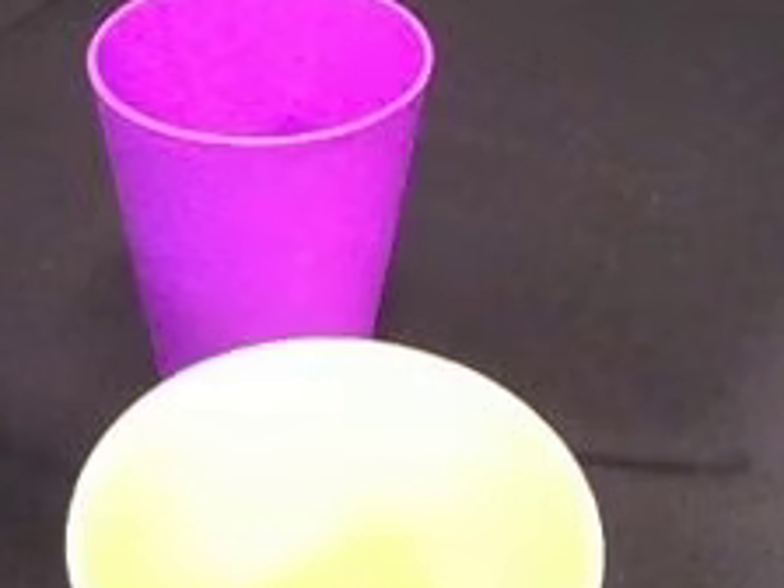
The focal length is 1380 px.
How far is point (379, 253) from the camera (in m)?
0.27
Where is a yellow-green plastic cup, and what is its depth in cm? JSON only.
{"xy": [337, 544], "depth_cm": 20.0}
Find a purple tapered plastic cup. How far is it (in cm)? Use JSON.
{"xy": [257, 96], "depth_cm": 29.6}
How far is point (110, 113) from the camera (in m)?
0.24
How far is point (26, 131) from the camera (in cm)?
38.4
